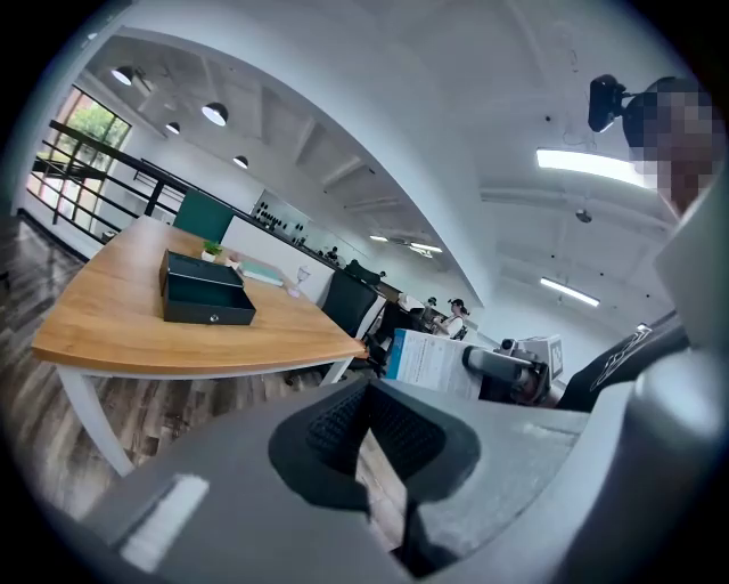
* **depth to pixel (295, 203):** 5.4 m.
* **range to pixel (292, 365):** 0.4 m.
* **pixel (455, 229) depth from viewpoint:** 2.5 m.
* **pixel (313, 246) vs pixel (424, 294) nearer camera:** Pixel (424, 294).
